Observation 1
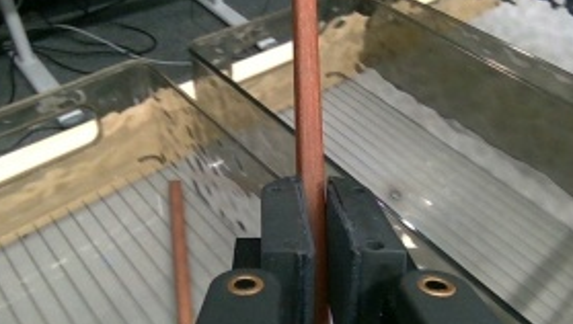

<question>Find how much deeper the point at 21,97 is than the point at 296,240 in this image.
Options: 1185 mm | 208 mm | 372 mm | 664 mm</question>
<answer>1185 mm</answer>
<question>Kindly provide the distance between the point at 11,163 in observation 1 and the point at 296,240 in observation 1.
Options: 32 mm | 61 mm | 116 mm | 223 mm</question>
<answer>223 mm</answer>
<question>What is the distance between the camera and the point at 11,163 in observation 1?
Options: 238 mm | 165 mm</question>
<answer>238 mm</answer>
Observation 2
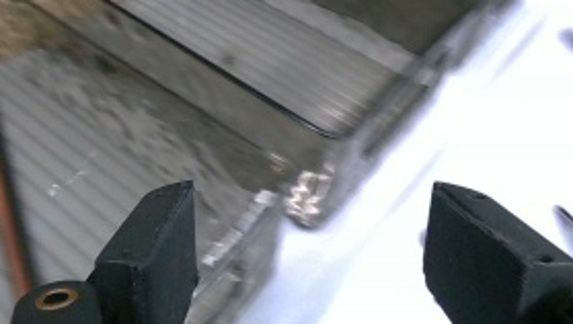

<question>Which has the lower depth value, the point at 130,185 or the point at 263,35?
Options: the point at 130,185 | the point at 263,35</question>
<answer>the point at 130,185</answer>
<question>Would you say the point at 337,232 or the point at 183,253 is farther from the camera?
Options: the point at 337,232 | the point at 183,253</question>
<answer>the point at 337,232</answer>
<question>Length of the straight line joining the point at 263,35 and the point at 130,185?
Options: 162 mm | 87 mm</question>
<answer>162 mm</answer>
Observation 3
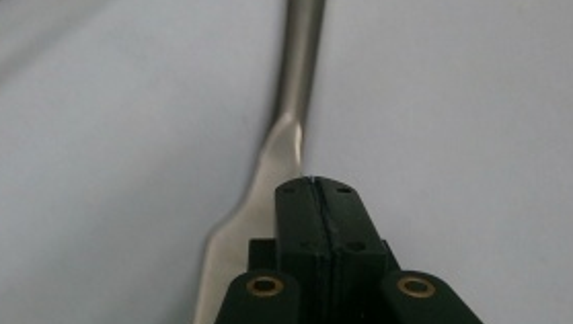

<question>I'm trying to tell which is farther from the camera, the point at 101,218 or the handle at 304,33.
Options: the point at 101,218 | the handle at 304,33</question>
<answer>the handle at 304,33</answer>
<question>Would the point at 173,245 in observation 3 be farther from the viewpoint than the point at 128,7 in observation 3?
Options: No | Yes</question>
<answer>No</answer>
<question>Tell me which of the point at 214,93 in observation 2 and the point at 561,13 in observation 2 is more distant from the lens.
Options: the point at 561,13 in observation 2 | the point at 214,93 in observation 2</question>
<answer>the point at 561,13 in observation 2</answer>
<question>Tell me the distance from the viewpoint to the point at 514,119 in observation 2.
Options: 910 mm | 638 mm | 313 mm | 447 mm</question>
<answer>313 mm</answer>
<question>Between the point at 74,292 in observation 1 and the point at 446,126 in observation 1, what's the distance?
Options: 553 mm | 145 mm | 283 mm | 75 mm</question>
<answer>283 mm</answer>
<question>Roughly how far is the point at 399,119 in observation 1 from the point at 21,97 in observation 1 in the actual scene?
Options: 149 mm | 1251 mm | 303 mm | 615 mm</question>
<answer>1251 mm</answer>
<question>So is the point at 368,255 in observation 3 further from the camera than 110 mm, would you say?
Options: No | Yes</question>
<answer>No</answer>
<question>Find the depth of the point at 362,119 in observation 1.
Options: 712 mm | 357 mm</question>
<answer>357 mm</answer>
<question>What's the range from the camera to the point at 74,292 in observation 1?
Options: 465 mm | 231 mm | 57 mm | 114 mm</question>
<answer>231 mm</answer>
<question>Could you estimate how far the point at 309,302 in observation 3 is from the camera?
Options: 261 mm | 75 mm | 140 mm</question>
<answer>75 mm</answer>
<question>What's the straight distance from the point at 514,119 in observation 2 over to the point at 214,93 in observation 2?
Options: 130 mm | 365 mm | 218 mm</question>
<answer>218 mm</answer>
